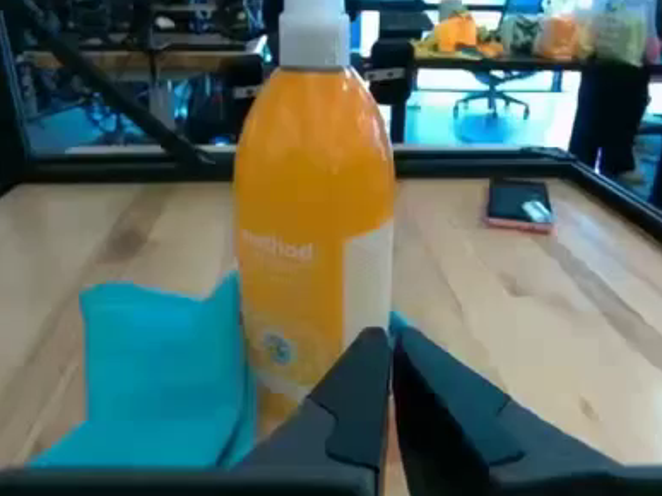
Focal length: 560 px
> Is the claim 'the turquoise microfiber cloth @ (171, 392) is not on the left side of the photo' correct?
No.
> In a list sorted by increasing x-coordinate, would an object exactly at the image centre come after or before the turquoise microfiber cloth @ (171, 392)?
After.
